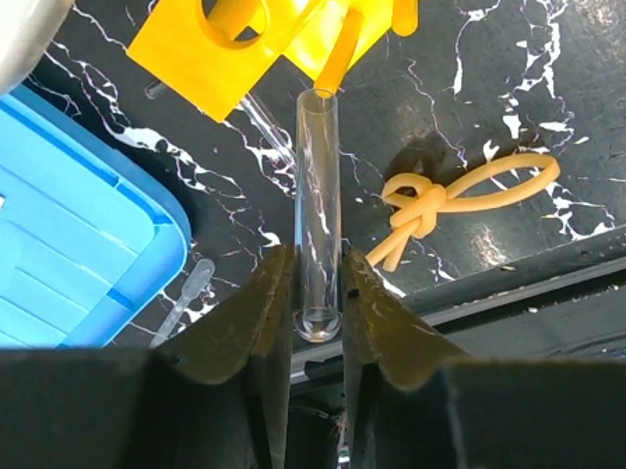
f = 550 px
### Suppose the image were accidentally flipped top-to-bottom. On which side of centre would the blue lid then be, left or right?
Left

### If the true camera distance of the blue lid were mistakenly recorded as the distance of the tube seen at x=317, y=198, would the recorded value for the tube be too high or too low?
Too high

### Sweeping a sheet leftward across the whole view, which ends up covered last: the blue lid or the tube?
The blue lid

